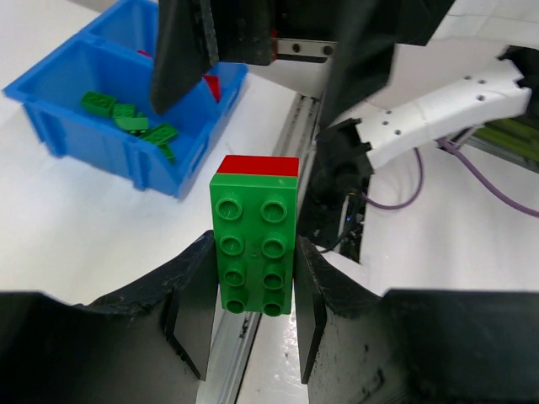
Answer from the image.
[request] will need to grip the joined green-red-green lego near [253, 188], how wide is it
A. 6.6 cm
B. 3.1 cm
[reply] B.
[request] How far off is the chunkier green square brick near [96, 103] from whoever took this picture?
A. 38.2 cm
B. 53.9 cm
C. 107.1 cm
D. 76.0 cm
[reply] B.
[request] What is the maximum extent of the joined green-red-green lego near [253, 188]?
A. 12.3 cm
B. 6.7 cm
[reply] B.
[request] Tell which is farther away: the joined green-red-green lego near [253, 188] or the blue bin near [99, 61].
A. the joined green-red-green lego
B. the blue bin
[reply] B.
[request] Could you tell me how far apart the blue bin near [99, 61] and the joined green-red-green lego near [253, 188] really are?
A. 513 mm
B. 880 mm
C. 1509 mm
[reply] A.
